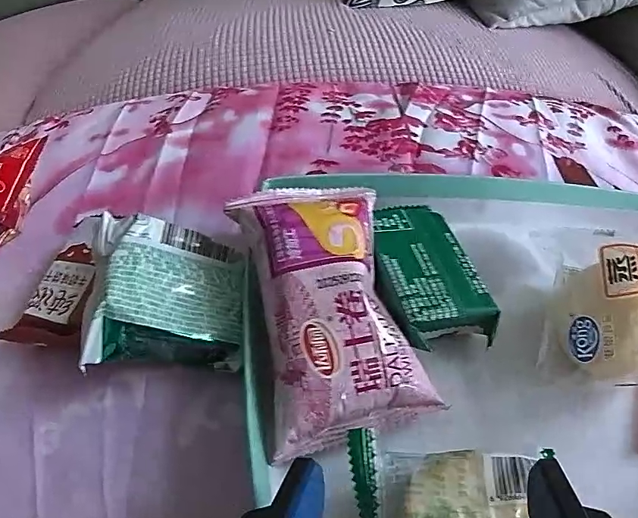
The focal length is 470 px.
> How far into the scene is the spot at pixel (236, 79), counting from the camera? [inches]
15.0 inches
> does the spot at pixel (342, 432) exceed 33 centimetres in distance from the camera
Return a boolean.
false
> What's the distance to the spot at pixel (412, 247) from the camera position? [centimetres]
19.4 centimetres
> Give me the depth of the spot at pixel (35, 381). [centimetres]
17.8 centimetres
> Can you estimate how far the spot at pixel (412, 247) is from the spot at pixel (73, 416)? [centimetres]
16.0 centimetres
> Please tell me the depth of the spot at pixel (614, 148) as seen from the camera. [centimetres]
33.3 centimetres
